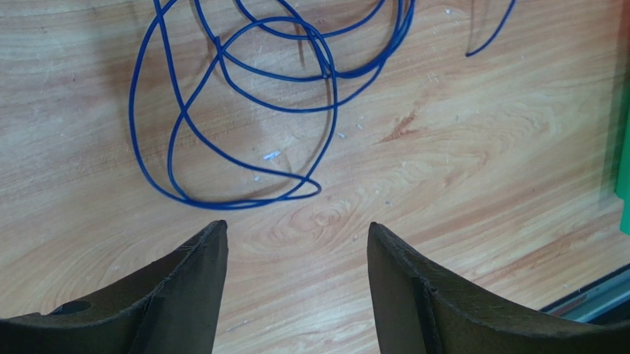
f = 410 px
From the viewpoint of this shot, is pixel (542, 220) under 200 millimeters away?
no

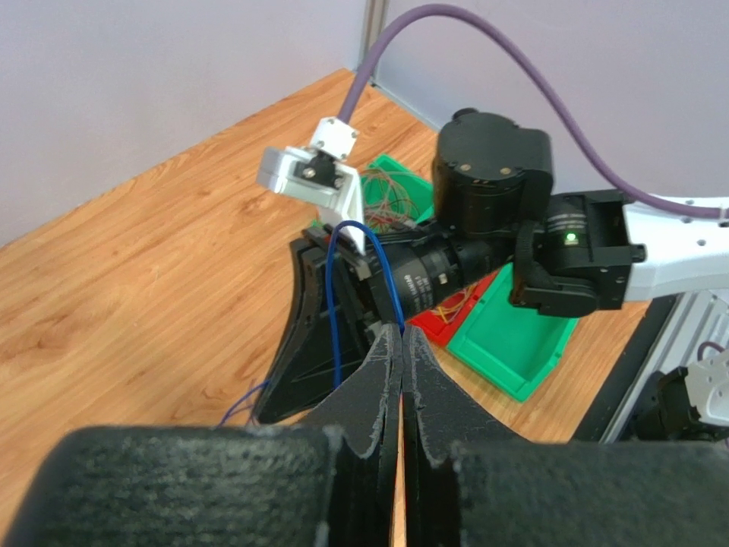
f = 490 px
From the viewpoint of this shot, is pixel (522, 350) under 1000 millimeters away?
yes

